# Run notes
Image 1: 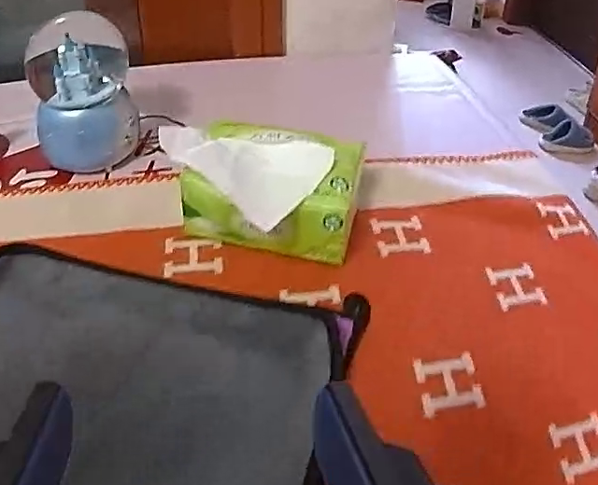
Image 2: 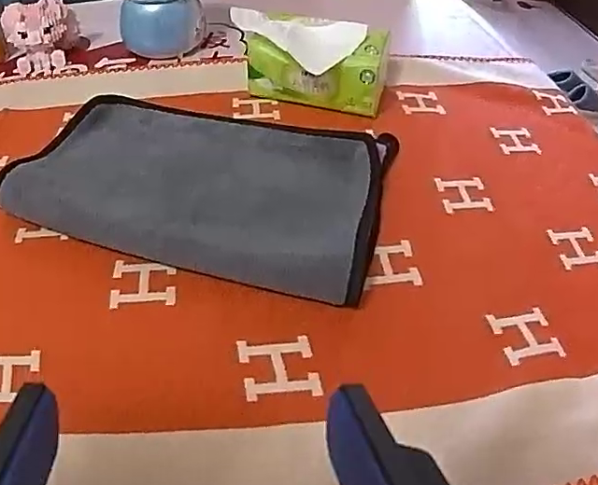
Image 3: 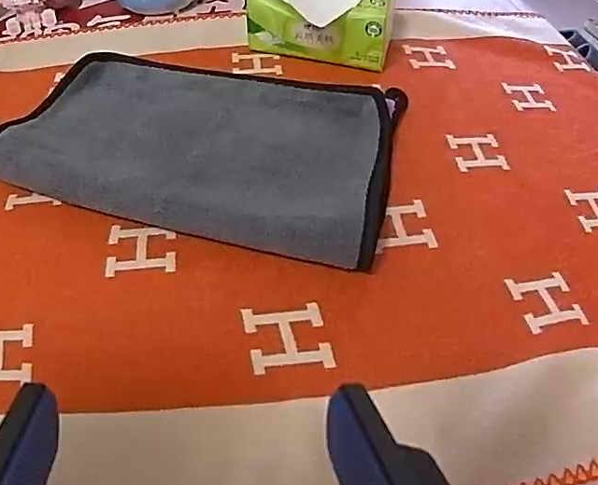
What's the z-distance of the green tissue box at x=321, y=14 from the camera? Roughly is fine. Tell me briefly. 47 centimeters or so.
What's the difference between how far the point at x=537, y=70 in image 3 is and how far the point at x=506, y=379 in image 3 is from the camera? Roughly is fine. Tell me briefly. Around 23 centimeters deeper.
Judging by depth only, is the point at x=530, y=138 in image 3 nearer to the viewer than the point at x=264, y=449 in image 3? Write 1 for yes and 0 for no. 0
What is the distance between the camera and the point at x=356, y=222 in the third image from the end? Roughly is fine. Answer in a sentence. The camera is 49 centimeters from the point at x=356, y=222 in the third image from the end.
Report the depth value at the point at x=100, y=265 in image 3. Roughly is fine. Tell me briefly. 35 centimeters, roughly.
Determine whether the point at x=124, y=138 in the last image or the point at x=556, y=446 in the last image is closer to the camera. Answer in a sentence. The closer one is the point at x=556, y=446 in the last image.
